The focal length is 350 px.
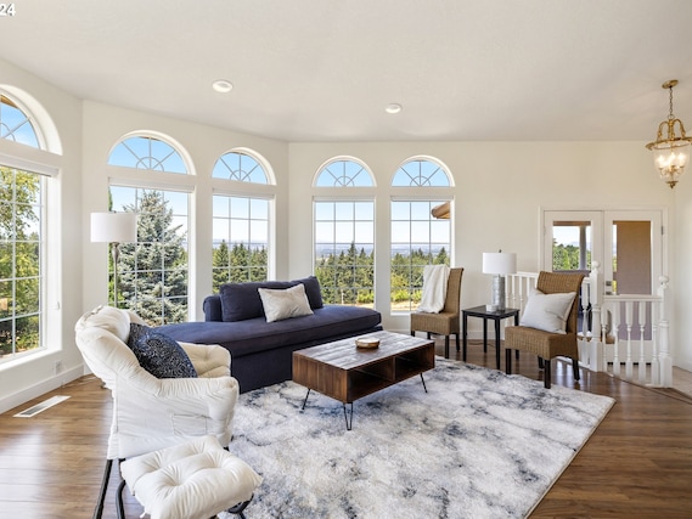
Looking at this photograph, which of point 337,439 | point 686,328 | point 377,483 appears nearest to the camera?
point 377,483

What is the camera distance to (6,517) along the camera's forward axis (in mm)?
1685

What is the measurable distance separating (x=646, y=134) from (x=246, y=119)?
5.20 meters

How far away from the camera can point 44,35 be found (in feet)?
8.59

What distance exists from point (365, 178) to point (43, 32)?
11.9 ft

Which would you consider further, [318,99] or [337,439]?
[318,99]

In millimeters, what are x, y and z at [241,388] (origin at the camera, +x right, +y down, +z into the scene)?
(-915, 1129, 3094)

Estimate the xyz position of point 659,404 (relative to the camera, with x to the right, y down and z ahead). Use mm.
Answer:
(2577, 1189, 2874)

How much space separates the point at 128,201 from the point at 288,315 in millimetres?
2268

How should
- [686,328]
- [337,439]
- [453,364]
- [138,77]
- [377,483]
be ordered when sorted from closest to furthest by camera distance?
[377,483] → [337,439] → [138,77] → [453,364] → [686,328]

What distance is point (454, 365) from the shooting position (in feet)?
12.6

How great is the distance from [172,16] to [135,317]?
207cm

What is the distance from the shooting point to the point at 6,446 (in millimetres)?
2304

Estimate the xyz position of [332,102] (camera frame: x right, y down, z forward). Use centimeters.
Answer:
(-15, -170, 383)

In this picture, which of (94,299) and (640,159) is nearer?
(94,299)

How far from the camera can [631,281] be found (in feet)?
16.1

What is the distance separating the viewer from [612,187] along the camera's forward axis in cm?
491

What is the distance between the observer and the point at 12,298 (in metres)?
3.11

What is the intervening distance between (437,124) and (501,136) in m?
1.09

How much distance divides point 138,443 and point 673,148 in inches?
197

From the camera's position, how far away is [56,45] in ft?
8.98

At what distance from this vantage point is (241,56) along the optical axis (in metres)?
2.95
